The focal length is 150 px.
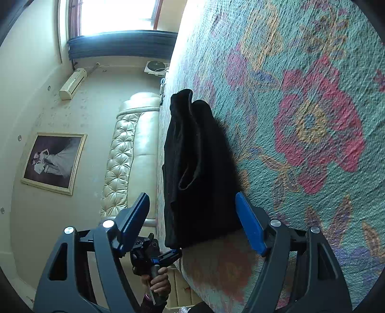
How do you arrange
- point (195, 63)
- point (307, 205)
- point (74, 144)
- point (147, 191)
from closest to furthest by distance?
point (307, 205) < point (195, 63) < point (147, 191) < point (74, 144)

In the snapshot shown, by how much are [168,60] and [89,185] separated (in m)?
2.621

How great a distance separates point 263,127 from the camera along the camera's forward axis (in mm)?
111

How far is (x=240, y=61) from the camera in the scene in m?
0.140

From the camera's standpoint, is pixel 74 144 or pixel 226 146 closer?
pixel 226 146

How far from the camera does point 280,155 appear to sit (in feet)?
0.304

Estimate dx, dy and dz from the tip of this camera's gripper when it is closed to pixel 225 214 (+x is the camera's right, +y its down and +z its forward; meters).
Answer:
(0.032, 0.023, 0.011)

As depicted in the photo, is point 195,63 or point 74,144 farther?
point 74,144

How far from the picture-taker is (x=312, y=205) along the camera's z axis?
0.201ft

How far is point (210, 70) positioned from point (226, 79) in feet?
0.250

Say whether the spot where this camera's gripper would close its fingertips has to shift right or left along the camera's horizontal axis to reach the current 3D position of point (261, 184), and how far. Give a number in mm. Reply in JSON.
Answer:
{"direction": "right", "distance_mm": 56}

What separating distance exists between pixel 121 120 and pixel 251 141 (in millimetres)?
1854

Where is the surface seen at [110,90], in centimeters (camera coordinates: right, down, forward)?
(-145.6, -114.4, 215.0)

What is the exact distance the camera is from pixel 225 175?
152 millimetres

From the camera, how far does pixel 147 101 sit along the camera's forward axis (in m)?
1.759

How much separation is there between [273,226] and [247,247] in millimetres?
75

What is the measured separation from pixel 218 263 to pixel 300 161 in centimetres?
18.2

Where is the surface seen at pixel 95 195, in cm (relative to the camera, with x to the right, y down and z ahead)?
(-112.0, 46.0, 140.1)

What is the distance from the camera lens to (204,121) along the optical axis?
190mm

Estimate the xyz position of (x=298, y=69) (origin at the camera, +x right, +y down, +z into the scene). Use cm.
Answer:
(7.2, -5.8, 6.8)

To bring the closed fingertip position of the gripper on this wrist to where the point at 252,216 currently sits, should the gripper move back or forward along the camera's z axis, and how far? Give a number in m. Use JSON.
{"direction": "back", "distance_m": 0.048}

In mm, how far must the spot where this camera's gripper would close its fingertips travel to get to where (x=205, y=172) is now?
39

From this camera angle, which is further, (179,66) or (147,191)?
(147,191)

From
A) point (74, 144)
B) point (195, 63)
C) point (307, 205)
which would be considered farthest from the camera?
point (74, 144)

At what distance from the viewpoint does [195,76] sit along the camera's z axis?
33.4 cm

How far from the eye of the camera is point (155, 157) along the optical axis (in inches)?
55.67

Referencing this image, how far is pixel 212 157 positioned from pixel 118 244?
0.420 feet
